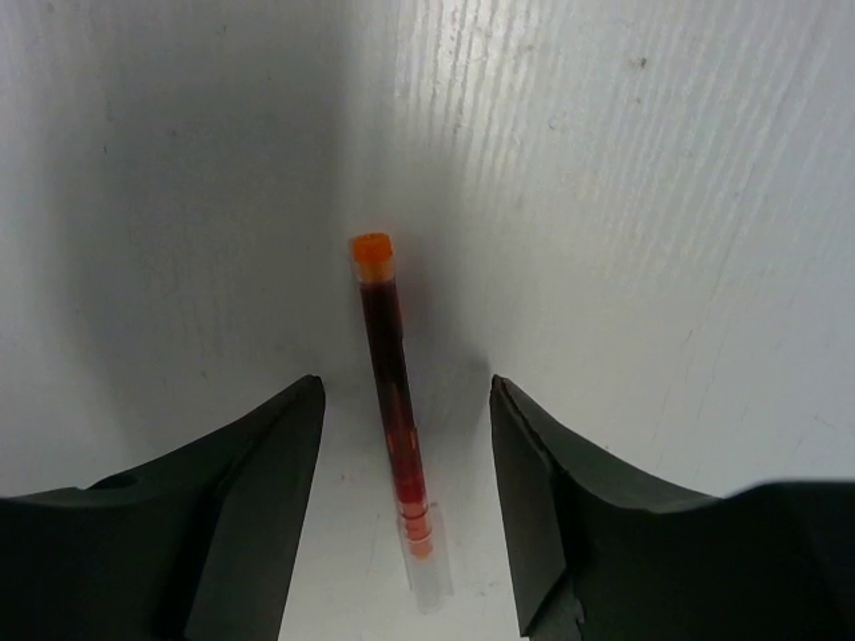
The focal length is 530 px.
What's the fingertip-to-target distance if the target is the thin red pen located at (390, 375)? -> around 0.006 metres
